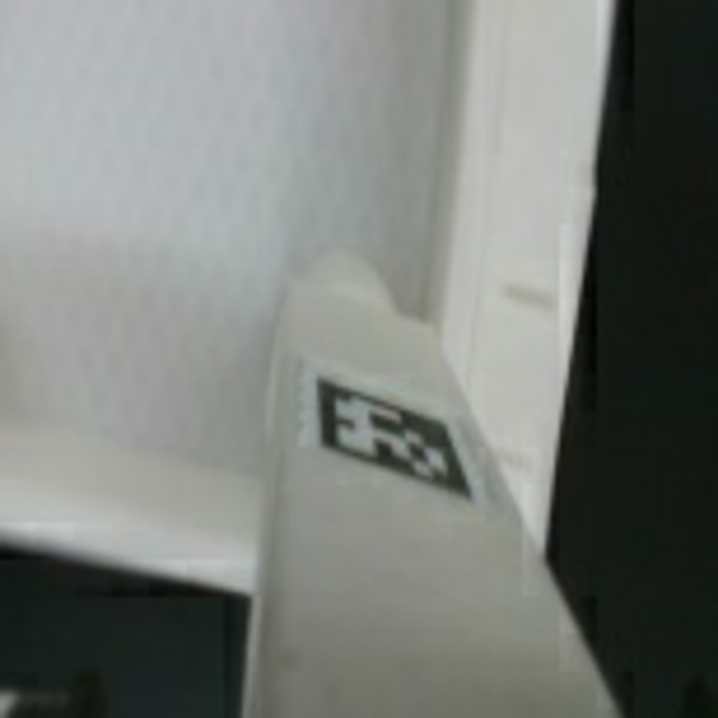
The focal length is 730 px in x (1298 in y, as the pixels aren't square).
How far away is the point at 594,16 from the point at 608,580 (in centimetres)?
8.9

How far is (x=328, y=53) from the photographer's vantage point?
174 millimetres

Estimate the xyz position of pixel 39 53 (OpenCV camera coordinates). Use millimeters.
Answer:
(-74, -40, 170)

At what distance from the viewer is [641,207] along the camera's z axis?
7.29 inches

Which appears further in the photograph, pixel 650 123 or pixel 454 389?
pixel 650 123

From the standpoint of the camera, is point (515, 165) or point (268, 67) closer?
point (515, 165)

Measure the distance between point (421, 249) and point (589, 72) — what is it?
0.154ft

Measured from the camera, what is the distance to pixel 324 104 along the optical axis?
6.91 inches

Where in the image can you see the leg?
(403, 599)

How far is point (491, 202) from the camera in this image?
154 mm

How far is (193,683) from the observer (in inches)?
7.69

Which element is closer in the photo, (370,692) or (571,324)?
(370,692)

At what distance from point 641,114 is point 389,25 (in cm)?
6.3

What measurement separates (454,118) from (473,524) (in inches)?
3.33

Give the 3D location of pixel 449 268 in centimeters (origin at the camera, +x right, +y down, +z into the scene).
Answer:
(1.9, -1.1, 15.6)

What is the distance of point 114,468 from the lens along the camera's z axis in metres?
0.174

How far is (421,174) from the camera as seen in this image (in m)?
0.179

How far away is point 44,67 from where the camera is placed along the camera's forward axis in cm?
17.1
